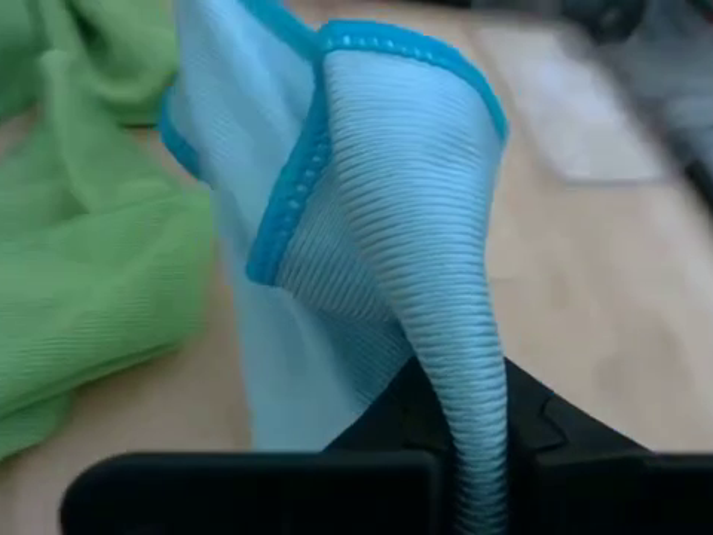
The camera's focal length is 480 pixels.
**Question:** For this image, determine the depth of the surface at x=630, y=118. Answer in centimeters.
**Answer:** 43.6 cm.

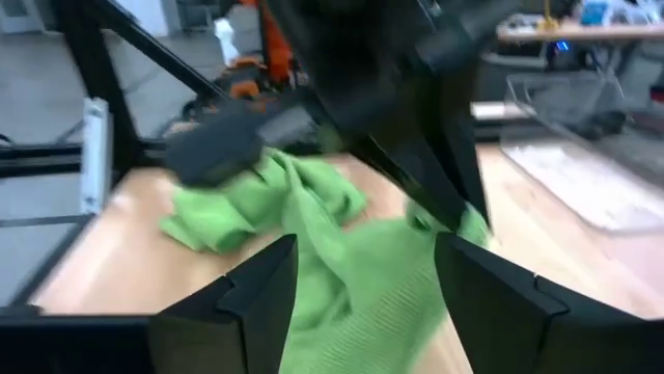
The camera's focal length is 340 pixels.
**Question:** For this image, determine the depth of the surface at x=497, y=16. Answer in centimeters.
**Answer:** 12.5 cm.

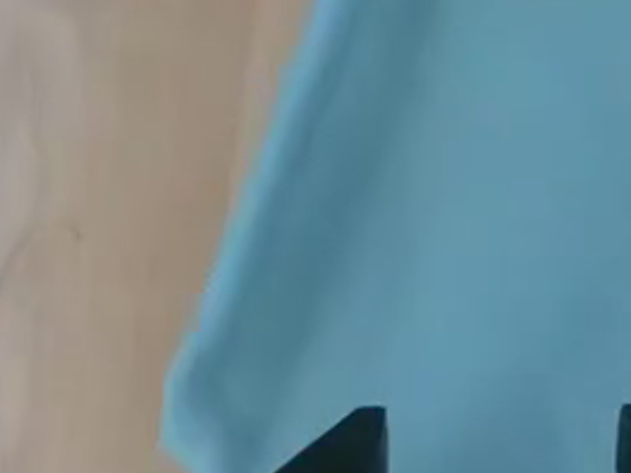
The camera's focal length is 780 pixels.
**Question:** For this image, determine the depth of the surface at x=106, y=53. Answer in centimeters.
**Answer:** 20.2 cm.

